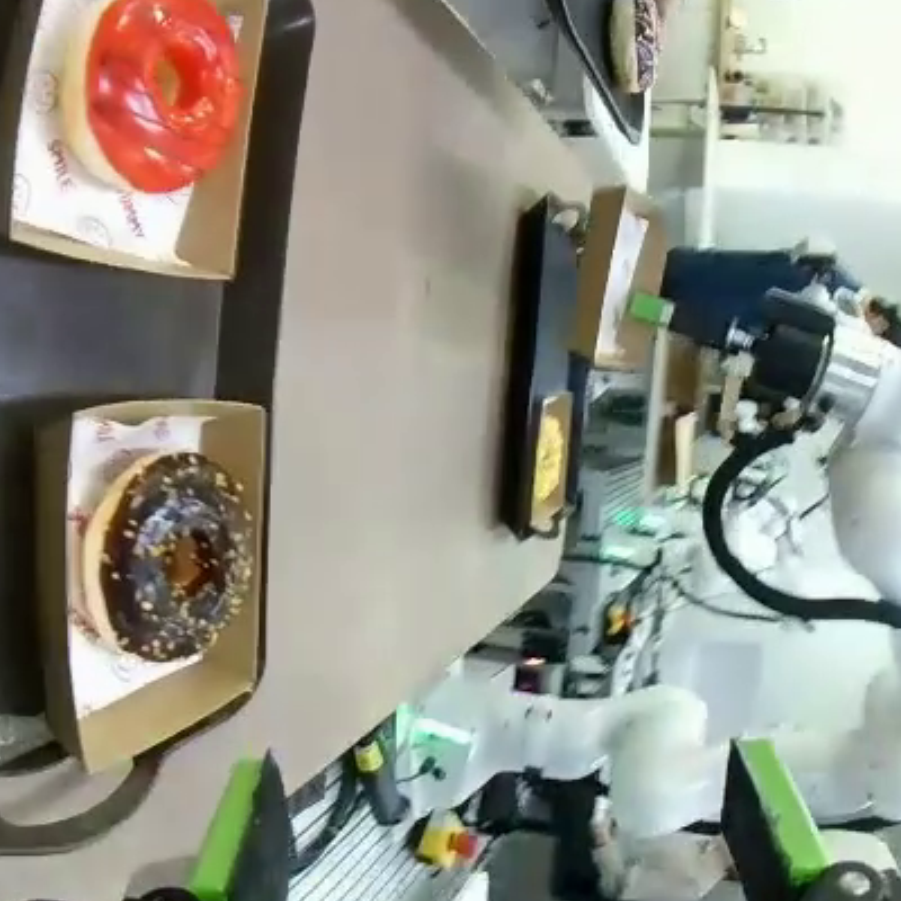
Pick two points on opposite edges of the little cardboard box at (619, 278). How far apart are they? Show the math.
Actual span ≈ 14.9 cm
Opposite edges: (607, 365), (633, 191)
Span in the image = √((633 − 607)² + (365 − 191)²) = 176 px
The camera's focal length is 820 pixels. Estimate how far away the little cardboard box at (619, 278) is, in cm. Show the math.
Distance = focal length × actual span / span in the image = 820 × 14.9 / 176 = 69.4 cm
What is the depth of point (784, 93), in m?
4.27
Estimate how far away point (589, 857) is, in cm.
321.2
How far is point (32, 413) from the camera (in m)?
0.27
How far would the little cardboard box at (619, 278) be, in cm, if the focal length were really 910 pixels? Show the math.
Distance = focal length × actual span / span in the image = 910 × 14.9 / 176 = 77.0 cm
